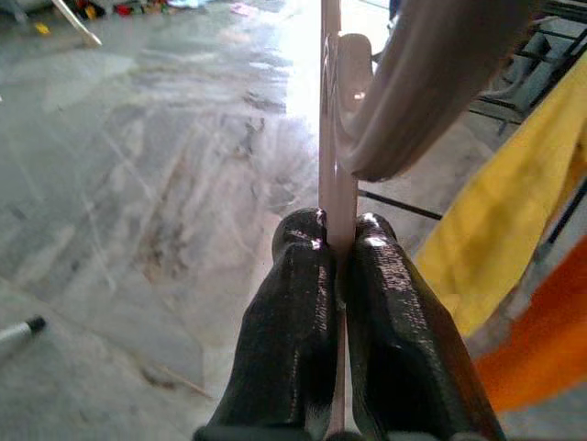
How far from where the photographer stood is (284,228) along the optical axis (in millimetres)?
90

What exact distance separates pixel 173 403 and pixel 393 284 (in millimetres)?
830

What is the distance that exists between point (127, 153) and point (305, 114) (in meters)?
0.651

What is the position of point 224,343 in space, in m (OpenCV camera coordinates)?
(-0.154, 0.277, 0.844)

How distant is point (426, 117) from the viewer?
6.2cm

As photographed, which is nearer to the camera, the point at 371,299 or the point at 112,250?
the point at 371,299

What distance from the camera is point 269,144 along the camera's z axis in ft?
4.264

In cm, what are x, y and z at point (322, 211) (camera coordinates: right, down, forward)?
(0.7, -0.2, 9.2)

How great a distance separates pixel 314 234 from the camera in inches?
3.33

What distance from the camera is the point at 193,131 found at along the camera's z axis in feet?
4.307

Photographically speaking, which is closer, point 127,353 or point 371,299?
point 371,299

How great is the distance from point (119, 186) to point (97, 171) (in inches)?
4.08

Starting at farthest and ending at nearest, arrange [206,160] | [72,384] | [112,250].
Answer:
[206,160] → [112,250] → [72,384]

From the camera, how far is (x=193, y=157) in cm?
122.5

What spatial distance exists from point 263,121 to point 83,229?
704mm

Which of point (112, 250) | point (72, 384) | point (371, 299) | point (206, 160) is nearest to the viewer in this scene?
point (371, 299)

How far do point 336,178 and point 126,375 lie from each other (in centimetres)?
86.9

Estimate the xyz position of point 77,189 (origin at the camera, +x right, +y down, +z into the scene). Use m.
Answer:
(-0.623, -0.084, 1.090)

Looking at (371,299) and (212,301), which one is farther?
(212,301)

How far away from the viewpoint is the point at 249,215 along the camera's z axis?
3.548 feet

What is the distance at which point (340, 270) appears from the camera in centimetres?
8.4

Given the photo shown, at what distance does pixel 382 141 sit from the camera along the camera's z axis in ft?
0.218

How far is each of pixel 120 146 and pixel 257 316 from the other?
1.314m
